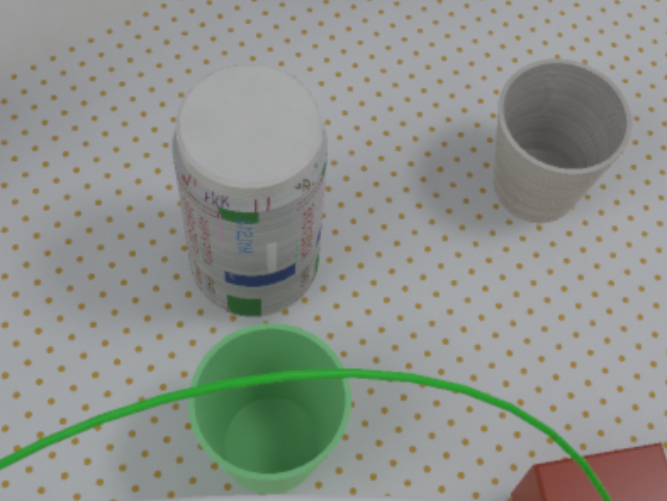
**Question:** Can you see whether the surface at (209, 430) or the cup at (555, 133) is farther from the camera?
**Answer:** The cup at (555, 133).

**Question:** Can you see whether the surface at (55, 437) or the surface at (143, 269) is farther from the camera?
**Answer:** The surface at (143, 269).

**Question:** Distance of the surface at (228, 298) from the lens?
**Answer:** 61.6 centimetres.

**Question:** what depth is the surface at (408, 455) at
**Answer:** 61.0 centimetres.

